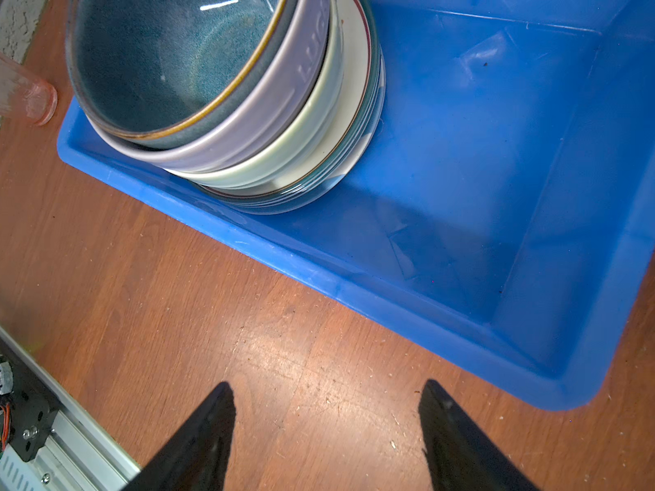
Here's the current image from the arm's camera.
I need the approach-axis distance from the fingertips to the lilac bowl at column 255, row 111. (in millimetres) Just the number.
76

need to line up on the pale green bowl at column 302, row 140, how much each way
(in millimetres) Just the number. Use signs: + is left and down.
(12, -63)

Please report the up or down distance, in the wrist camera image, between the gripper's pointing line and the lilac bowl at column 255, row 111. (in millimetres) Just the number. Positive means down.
-80

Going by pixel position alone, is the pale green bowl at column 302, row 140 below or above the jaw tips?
above

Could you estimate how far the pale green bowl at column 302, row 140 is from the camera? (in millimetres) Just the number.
166

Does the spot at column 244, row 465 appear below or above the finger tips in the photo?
below

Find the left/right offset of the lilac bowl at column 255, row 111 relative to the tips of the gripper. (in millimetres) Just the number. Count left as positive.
30

